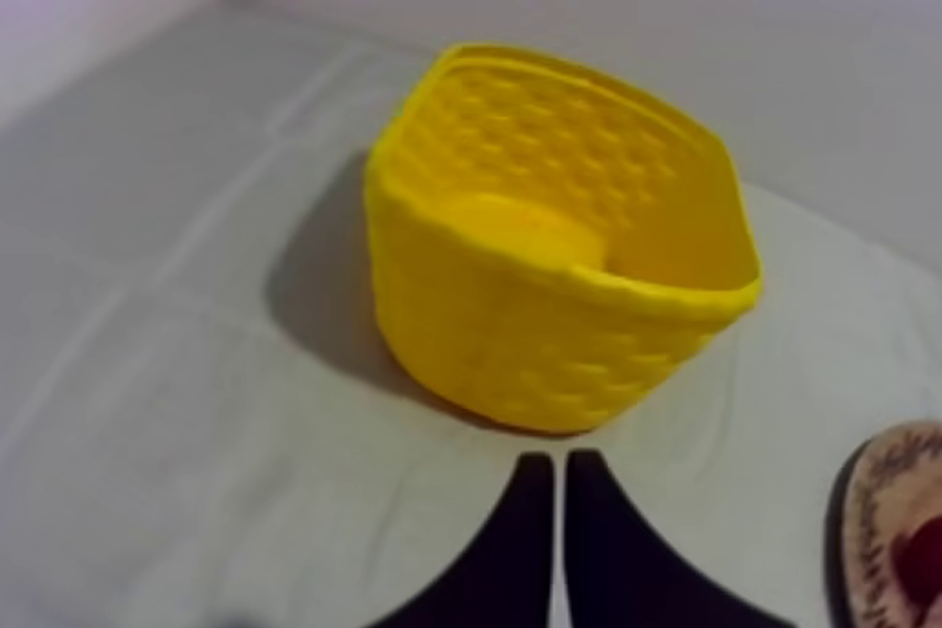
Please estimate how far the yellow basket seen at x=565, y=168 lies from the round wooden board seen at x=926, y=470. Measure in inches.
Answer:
approximately 13.2 in
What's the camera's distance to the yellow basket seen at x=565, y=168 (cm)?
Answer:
approximately 47.9 cm
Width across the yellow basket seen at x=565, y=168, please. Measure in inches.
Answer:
approximately 6.8 in
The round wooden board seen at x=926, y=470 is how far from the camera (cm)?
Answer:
approximately 44.8 cm
